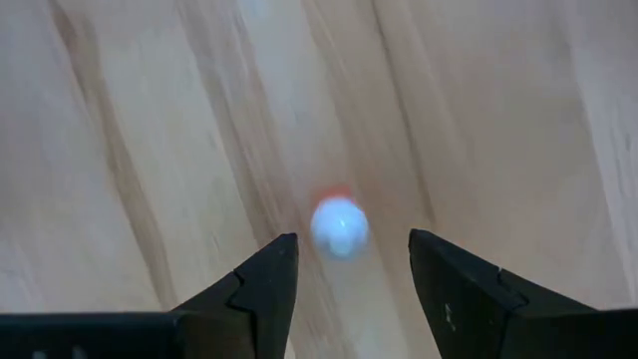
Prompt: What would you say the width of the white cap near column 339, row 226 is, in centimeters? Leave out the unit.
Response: 2.3

